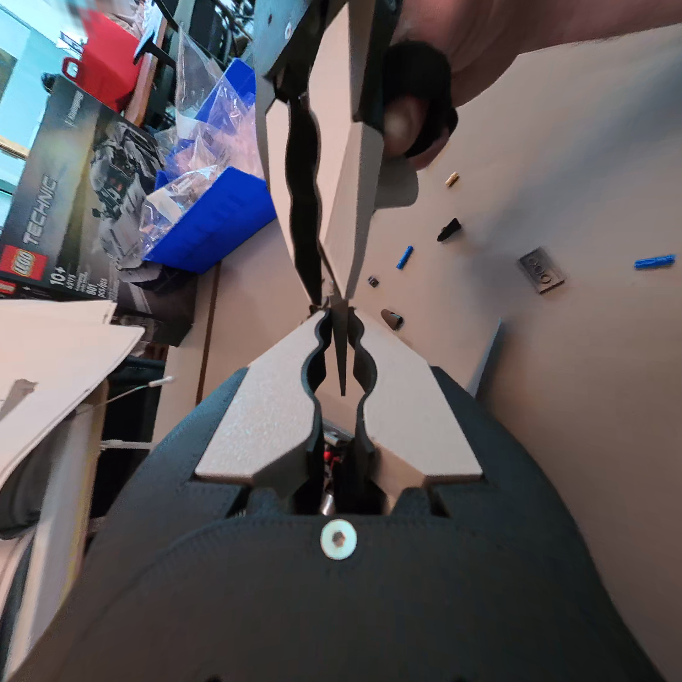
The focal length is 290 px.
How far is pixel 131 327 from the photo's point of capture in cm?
33.9

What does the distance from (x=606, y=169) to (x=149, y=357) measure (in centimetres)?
220.5

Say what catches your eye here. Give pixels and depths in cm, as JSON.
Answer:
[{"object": "black wedge", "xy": [449, 229], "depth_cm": 25.1}, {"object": "dark grey plate", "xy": [541, 270], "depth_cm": 20.7}, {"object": "blue bin", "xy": [217, 228], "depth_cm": 45.1}]

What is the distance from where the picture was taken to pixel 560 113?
0.727ft

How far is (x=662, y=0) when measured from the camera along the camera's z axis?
0.141 meters

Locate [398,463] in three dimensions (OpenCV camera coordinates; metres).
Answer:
(0.013, 0.028, 0.066)

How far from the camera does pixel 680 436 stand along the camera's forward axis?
0.152 m

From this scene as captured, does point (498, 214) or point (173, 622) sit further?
point (498, 214)

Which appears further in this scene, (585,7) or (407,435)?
(585,7)

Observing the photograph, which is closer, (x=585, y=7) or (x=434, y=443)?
(x=434, y=443)

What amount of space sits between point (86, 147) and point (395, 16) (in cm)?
63.0

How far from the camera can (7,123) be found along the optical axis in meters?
4.277

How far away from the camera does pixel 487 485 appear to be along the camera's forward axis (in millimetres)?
61

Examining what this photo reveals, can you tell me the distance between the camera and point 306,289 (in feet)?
0.467

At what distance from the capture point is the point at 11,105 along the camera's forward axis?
4277 millimetres

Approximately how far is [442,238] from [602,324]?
5.30 inches

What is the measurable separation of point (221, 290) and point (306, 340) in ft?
1.523

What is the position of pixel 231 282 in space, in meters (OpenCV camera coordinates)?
(-0.190, -0.101, 0.495)
